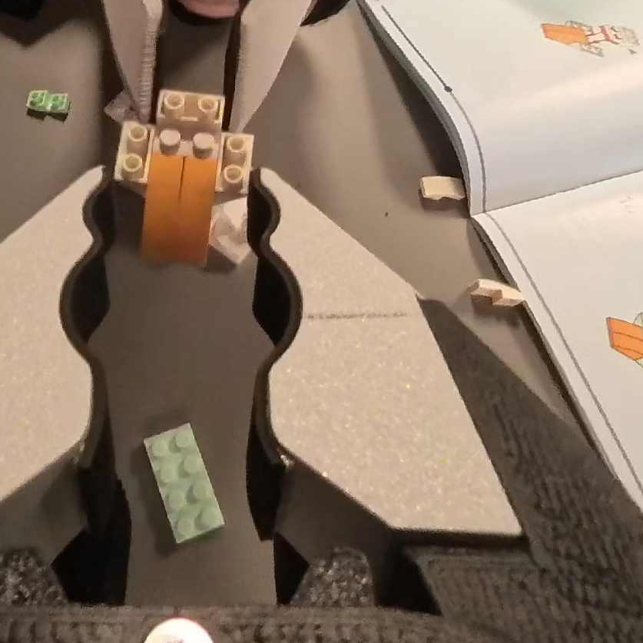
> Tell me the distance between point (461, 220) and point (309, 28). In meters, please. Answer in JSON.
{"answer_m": 0.109}
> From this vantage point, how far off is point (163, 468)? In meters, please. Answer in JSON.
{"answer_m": 0.200}
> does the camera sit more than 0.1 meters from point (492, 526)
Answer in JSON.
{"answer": false}
